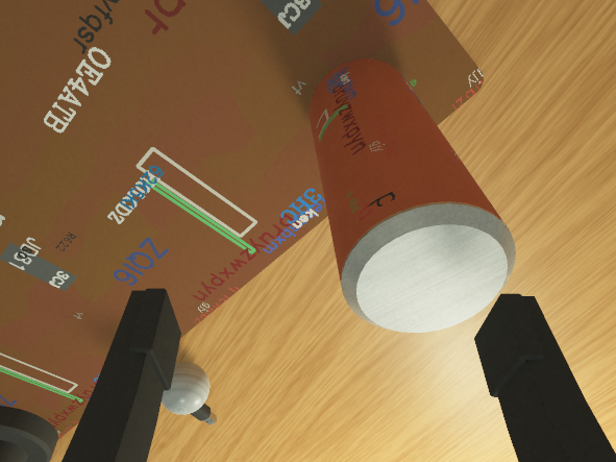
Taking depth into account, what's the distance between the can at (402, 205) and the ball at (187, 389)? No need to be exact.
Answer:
around 27 cm
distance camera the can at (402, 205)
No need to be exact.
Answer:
around 13 cm
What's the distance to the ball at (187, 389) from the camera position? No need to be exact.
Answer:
around 34 cm
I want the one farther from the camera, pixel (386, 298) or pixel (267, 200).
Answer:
pixel (267, 200)
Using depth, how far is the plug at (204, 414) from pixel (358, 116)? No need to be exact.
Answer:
around 32 cm
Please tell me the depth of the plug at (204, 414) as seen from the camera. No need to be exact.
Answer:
around 40 cm
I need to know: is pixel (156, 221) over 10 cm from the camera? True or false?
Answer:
true
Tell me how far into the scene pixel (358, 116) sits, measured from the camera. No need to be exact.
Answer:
around 18 cm
